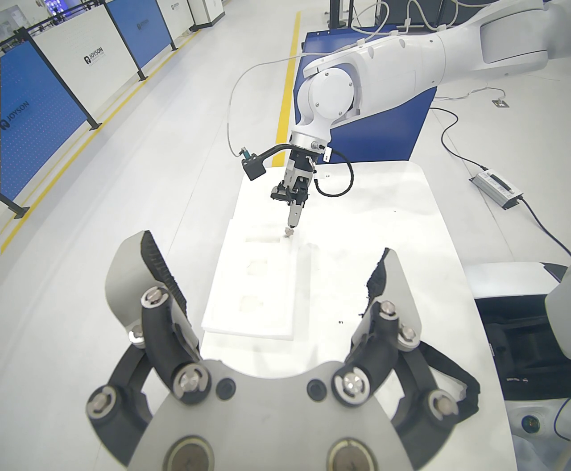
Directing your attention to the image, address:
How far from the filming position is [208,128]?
7.082 ft

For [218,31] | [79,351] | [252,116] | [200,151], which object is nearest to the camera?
[79,351]

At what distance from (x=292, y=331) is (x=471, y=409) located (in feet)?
1.109

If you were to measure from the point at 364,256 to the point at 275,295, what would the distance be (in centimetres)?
25.0

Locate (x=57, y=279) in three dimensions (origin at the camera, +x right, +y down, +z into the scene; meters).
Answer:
(-1.556, 0.287, 1.439)

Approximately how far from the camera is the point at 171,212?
5.240ft

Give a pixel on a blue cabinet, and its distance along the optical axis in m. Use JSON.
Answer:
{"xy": [379, 134], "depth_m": 0.698}

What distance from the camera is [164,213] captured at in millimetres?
1604

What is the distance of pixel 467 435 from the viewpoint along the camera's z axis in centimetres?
32.0

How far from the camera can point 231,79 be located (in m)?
2.749

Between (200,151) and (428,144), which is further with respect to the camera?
(200,151)

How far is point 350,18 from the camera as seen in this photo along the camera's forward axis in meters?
2.502

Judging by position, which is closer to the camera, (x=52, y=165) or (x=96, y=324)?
(x=96, y=324)

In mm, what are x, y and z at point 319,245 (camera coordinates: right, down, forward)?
(125, 16, 579)

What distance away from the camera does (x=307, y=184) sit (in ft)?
1.401

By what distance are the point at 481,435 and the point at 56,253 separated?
2424mm

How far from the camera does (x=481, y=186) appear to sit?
4.250ft

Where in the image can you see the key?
[289, 232]

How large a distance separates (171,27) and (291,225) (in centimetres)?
578.9
